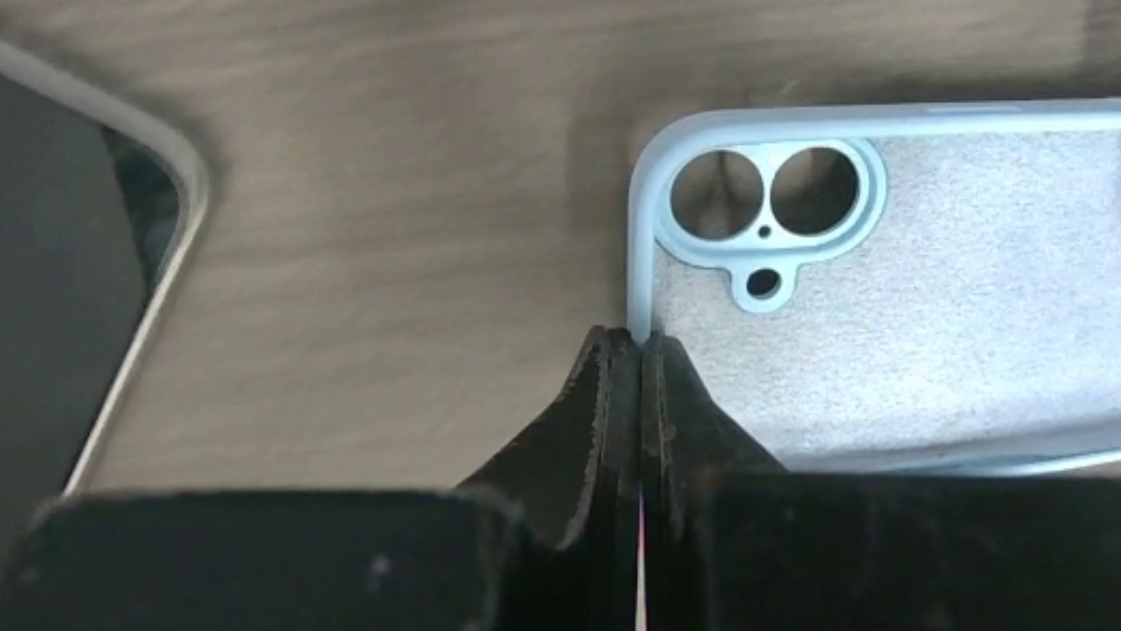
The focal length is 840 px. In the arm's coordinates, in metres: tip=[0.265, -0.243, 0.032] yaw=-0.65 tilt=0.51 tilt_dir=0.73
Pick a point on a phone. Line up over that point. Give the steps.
Phone: pixel (86, 189)
Going straight down, the gripper lands at: (627, 307)
Error right in the image ≈ -0.093 m
Error up in the image ≈ 0.030 m
Image right, in the arm's axes = (cos(yaw), sin(yaw)) = (cos(-0.65), sin(-0.65)) = (0.796, -0.605)
Image up, in the arm's axes = (-sin(yaw), cos(yaw)) = (0.605, 0.796)
Move = error right × image right + error up × image up = -0.093 × (0.796, -0.605) + 0.030 × (0.605, 0.796) = (-0.056, 0.080) m
Goal = tip + move = (0.265, -0.243) + (-0.056, 0.080) = (0.209, -0.163) m
Distance to move = √((-0.056)² + 0.080²) = 0.098 m
Lined up before moving (within 0.02 m)? 0.098 ≥ 0.02, so no
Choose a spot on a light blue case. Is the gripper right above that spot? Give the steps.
Light blue case: pixel (980, 285)
Going straight down, the gripper lands at: (627, 307)
Error right in the image ≈ 0.069 m
Error up in the image ≈ 0.005 m
Image right, in the arm's axes = (cos(yaw), sin(yaw)) = (cos(-0.65), sin(-0.65)) = (0.796, -0.605)
Image up, in the arm's axes = (-sin(yaw), cos(yaw)) = (0.605, 0.796)
Move = error right × image right + error up × image up = 0.069 × (0.796, -0.605) + 0.005 × (0.605, 0.796) = (0.058, -0.038) m
Goal = tip + move = (0.265, -0.243) + (0.058, -0.038) = (0.323, -0.281) m
Distance to move = √(0.058² + (-0.038)²) = 0.069 m
Lined up (within 0.02 m)? 0.069 ≥ 0.02, so no
